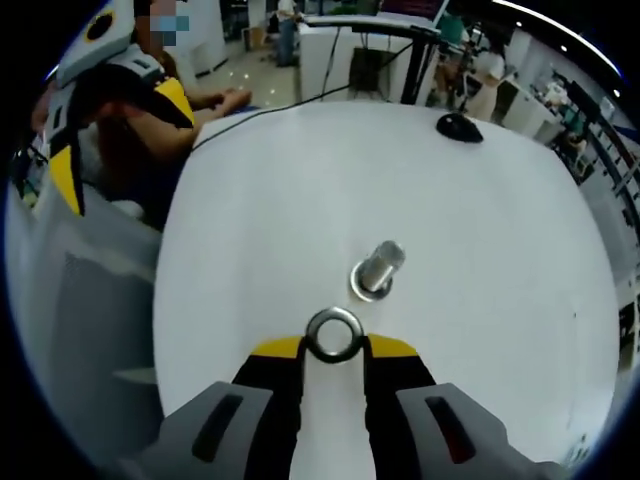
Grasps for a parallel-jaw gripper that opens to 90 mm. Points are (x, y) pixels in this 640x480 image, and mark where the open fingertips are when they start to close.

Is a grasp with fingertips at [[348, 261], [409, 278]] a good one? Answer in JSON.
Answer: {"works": true}

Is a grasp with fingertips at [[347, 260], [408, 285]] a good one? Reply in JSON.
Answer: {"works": true}

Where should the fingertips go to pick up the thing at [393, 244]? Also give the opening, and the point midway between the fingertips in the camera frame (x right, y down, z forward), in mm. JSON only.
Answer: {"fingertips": [[356, 254], [401, 287]], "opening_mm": 41, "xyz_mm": [38, 19, 149]}

